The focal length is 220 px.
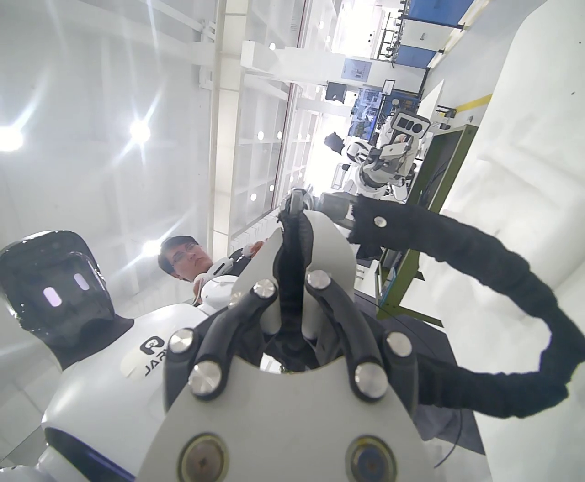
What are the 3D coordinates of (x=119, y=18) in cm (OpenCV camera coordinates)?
(-216.8, -270.5, 243.4)

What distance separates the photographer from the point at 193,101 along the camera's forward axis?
12.494ft

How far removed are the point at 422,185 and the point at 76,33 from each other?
3.85 metres

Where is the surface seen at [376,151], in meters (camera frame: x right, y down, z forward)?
(0.151, -0.144, 0.382)

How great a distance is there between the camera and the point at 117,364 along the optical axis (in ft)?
1.00

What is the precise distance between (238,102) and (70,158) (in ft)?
9.01

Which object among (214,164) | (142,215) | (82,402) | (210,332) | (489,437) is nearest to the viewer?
(210,332)

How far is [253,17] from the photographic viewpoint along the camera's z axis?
376.3 centimetres

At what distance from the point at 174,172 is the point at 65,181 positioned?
160.9cm

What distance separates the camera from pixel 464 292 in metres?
0.37

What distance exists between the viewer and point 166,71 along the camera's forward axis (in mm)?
3250

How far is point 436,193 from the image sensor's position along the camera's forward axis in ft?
2.22

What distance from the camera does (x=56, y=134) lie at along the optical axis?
2378 millimetres

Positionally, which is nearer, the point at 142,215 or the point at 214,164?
the point at 142,215

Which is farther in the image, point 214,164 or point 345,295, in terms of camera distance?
point 214,164

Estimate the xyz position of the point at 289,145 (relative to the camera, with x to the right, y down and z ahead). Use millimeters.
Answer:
(-32, -2486, 6192)

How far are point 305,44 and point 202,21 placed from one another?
254.4cm

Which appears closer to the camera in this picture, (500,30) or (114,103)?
(500,30)

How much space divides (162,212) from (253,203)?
2.47 metres

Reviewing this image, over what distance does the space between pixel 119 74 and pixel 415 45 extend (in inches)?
204.94

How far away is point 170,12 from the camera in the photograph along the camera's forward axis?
2.92 meters

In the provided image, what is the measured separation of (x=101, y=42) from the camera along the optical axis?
2395 mm

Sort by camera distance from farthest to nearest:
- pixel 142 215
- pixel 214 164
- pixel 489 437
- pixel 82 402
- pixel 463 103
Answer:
1. pixel 214 164
2. pixel 142 215
3. pixel 463 103
4. pixel 82 402
5. pixel 489 437
